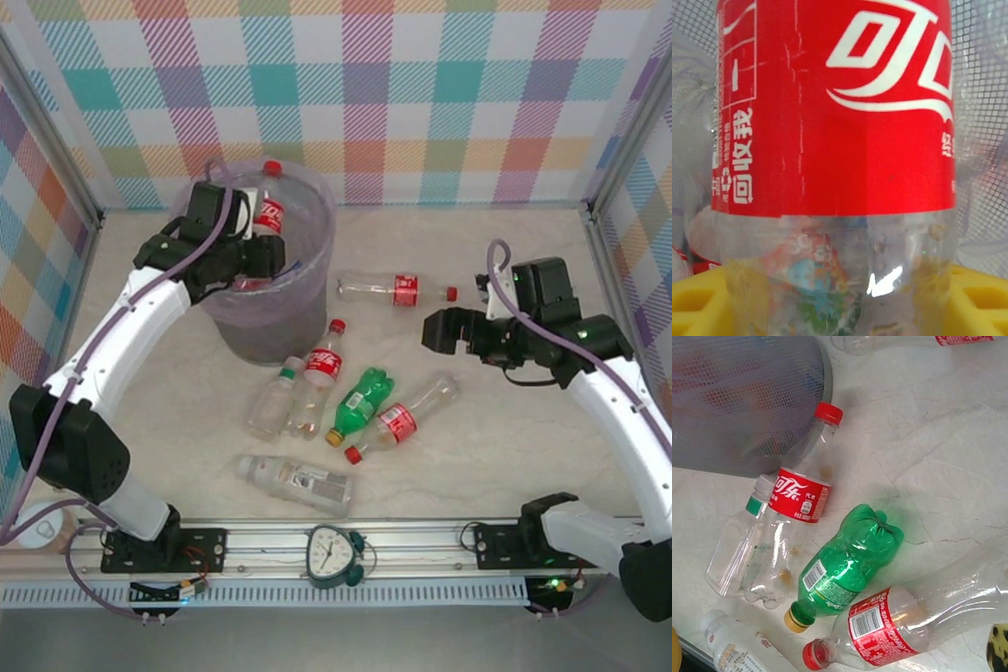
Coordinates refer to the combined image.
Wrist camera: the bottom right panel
What is the depth value of the green bottle at 847,563, in millimetres? Roughly is fine. -> 289 mm
How far must I translate sideways so my jaws align with the green bottle at 847,563, in millimetres? Roughly is fine. -> 16 mm to the right
